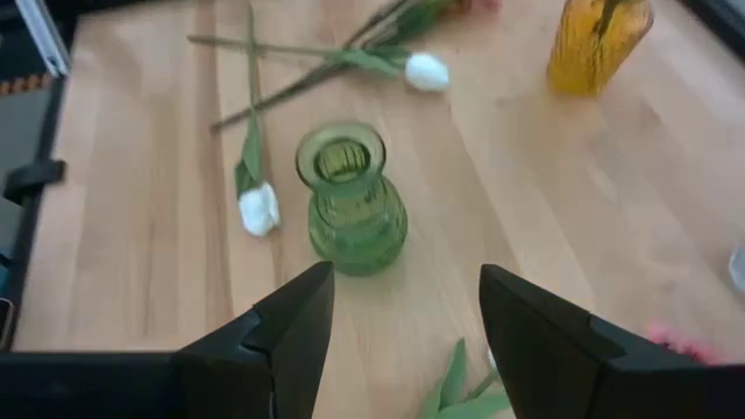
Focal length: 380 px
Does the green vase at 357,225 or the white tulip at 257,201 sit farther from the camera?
white tulip
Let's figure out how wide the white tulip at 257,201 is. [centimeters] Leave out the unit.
3.2
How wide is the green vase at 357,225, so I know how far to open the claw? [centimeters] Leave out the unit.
5.8
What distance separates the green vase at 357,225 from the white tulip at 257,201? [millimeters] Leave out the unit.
126
